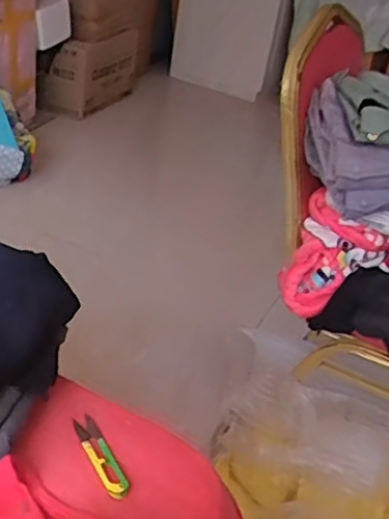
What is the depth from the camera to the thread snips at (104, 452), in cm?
69.0
